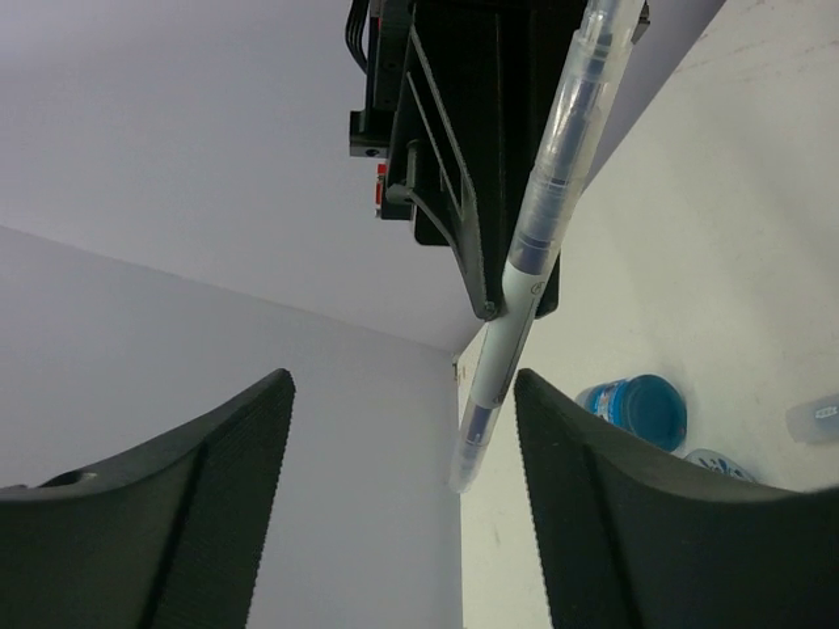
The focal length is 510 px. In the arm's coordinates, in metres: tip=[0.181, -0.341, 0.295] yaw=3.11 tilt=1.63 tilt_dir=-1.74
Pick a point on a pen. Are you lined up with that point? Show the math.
Pen: pixel (601, 45)
Going straight down, the gripper lands at: (466, 419)
Offset right in the picture ≈ 0.101 m
Offset up in the picture ≈ -0.014 m, after correcting for the viewing angle (in raw pixels, the point is above the landing spot)
Picture right, in the arm's axes = (cos(yaw), sin(yaw)) = (cos(3.11), sin(3.11)) = (-1.000, 0.032)
Picture up, in the arm's axes = (-sin(yaw), cos(yaw)) = (-0.032, -1.000)
Move = offset right * picture right + offset up * picture up = 0.101 * (-1.000, 0.032) + (-0.014) * (-0.032, -1.000) = (-0.101, 0.017) m
Target = tip + move = (0.181, -0.341) + (-0.101, 0.017) = (0.080, -0.324) m
Length of the move = sqrt((-0.101)^2 + 0.017^2) = 0.102 m
Lined up (within 0.02 m)? 0.102 >= 0.02, so no
